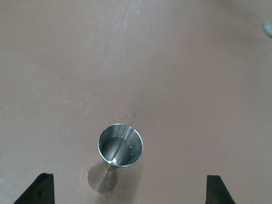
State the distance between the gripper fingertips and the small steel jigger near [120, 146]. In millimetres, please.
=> approx. 124 millimetres
